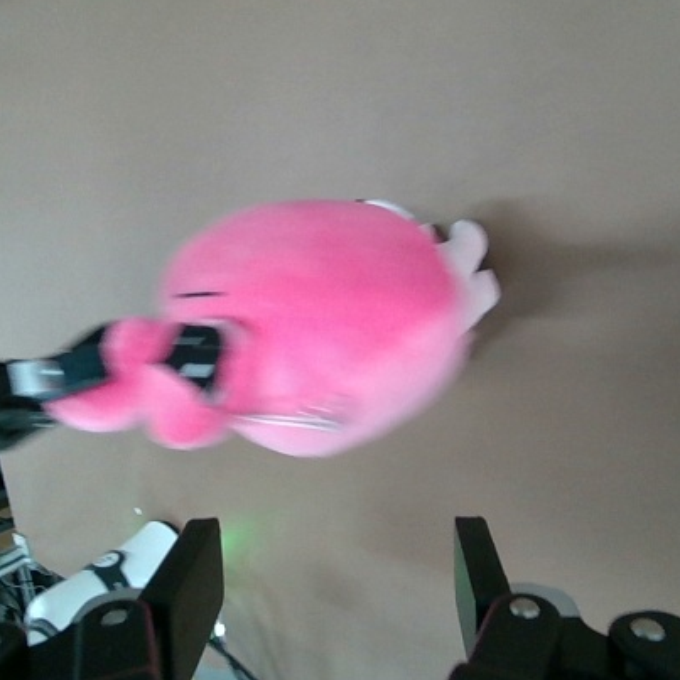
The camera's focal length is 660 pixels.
1. What is the distance that the fingertips are from the pink toy at pixel (343, 309)?
161 mm from the fingertips.
